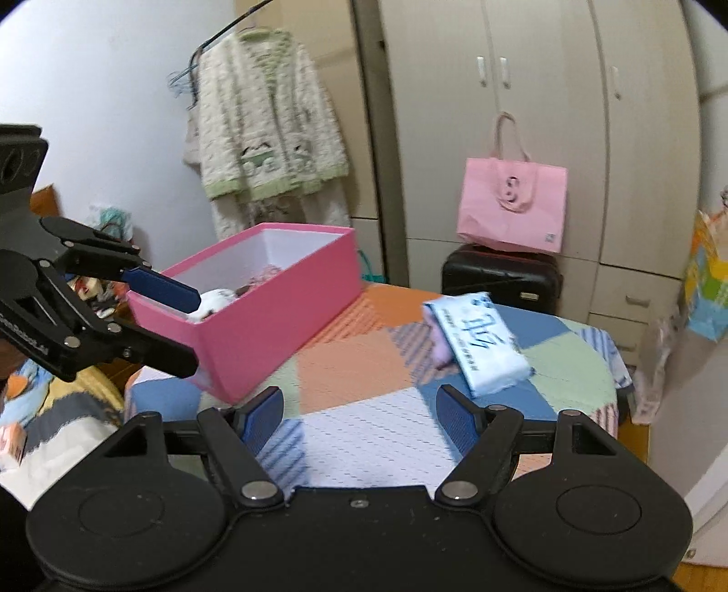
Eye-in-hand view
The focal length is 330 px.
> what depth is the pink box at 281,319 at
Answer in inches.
15.4 inches
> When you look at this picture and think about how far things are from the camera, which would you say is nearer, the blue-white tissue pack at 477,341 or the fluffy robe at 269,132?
the blue-white tissue pack
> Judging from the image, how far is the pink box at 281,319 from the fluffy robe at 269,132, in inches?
35.0 inches
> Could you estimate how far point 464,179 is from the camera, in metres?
0.934 metres
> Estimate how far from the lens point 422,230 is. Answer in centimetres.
117.8 centimetres
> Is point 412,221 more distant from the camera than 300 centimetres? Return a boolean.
false
